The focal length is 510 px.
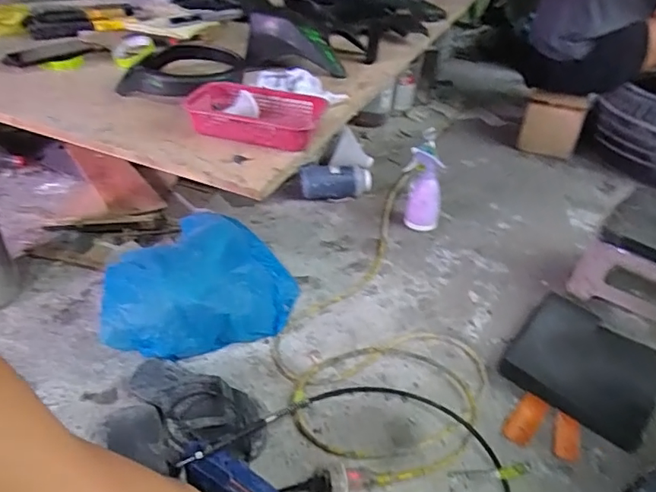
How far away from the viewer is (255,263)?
1.092 metres

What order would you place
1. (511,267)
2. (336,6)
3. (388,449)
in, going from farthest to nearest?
(336,6)
(511,267)
(388,449)

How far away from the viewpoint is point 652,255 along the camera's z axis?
3.251 ft

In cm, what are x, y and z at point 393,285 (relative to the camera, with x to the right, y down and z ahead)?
(14.7, 9.0, 115.4)

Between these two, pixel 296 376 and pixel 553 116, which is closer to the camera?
pixel 296 376

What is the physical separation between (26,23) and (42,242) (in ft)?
1.696

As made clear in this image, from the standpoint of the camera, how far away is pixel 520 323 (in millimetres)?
1049

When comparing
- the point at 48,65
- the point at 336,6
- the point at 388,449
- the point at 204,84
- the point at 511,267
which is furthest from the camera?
the point at 336,6

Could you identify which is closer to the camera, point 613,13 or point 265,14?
point 265,14

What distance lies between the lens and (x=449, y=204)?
145.3cm

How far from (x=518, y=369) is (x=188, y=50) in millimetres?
894

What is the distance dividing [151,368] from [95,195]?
23.67 inches

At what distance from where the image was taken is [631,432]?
33.91 inches

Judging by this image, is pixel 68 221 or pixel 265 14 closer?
pixel 265 14

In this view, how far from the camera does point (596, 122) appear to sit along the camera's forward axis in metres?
1.695

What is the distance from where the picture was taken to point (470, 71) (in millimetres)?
2345

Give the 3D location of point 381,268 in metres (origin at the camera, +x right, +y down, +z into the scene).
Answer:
(0.127, 0.052, 1.204)

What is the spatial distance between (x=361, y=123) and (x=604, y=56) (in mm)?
794

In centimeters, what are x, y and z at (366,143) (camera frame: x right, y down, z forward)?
(13.0, -35.4, 176.5)

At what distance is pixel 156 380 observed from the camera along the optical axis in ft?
2.943

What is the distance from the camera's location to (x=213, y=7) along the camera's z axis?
4.525 feet

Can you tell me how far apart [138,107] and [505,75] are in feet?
6.197

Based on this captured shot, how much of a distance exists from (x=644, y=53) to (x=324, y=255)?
4.031 feet
